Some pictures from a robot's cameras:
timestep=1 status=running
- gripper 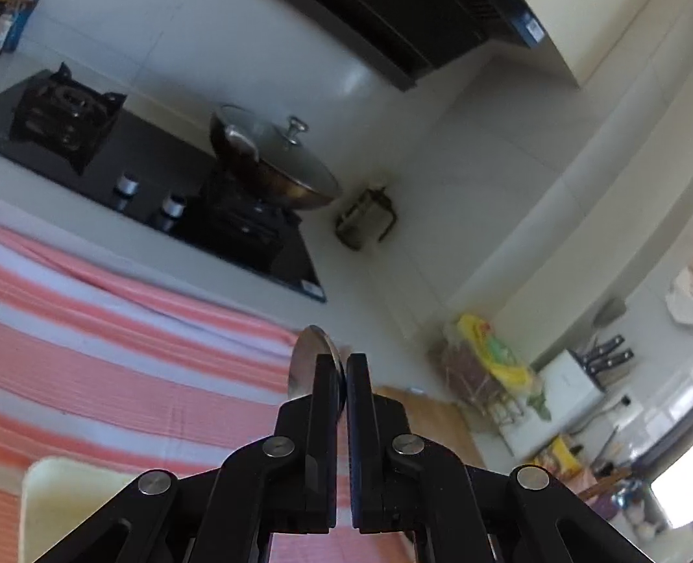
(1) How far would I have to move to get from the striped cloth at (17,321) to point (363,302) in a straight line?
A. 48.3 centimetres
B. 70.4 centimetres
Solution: B
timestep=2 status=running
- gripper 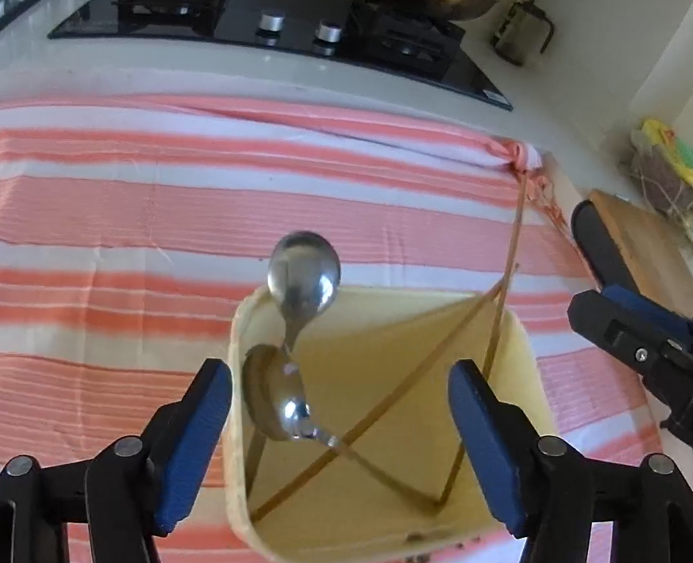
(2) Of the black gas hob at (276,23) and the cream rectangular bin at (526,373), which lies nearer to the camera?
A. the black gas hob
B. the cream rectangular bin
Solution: B
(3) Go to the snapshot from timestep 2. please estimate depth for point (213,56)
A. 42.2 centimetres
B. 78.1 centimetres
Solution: A
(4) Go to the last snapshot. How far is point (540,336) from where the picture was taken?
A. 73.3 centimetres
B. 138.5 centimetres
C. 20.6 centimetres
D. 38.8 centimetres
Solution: D
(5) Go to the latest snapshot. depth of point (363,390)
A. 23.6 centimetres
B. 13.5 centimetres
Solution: A
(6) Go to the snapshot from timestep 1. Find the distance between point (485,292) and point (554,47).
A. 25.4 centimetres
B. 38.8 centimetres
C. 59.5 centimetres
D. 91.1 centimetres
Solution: C
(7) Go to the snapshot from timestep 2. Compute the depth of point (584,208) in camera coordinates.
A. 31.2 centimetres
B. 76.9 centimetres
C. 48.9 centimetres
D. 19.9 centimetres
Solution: C
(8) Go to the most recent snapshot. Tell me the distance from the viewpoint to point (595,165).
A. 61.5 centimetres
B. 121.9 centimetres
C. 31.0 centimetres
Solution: A
